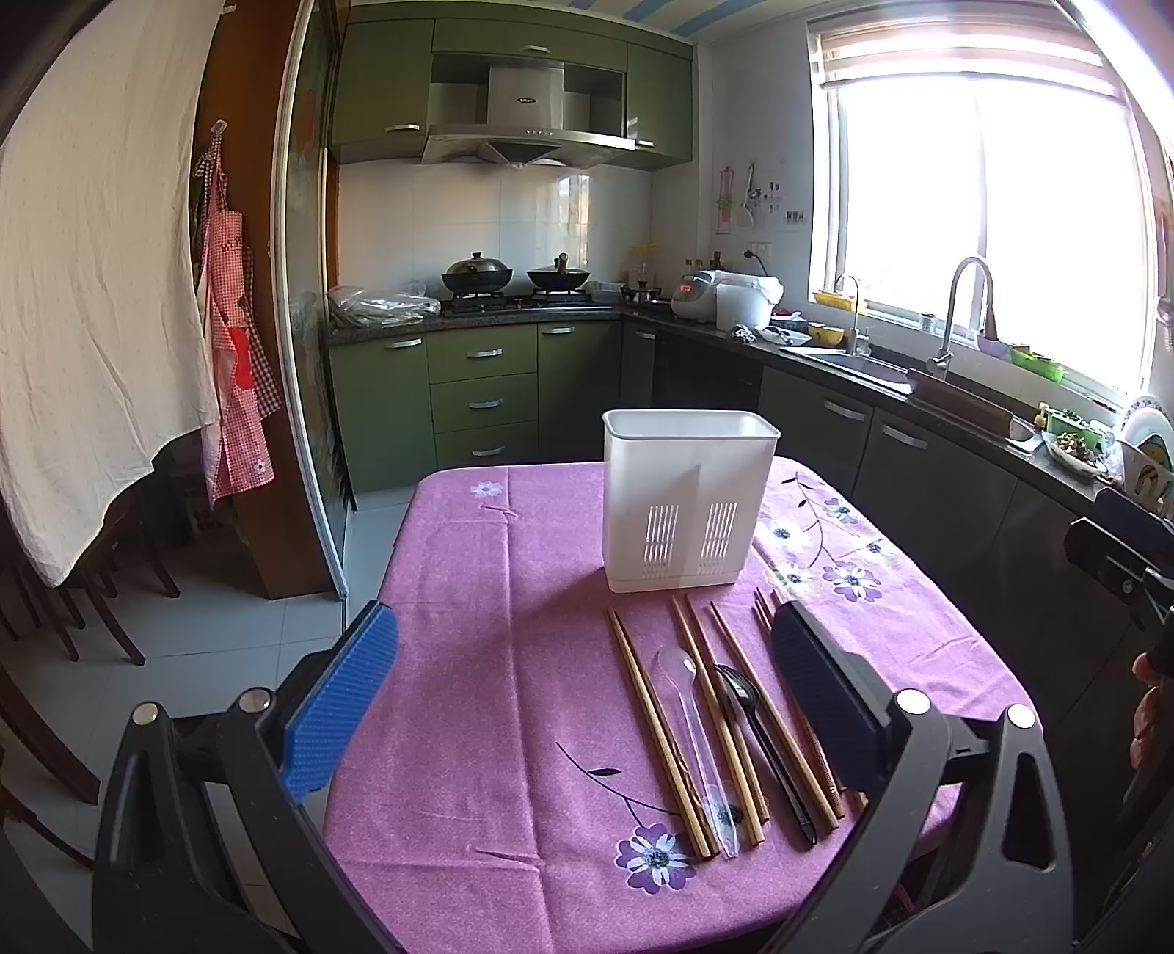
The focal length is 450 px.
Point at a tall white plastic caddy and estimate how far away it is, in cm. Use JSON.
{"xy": [682, 475], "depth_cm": 35.2}
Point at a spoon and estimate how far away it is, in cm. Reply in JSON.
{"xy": [743, 690], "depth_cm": 29.7}
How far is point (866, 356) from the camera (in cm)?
133.3
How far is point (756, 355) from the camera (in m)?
1.241
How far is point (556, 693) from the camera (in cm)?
30.8
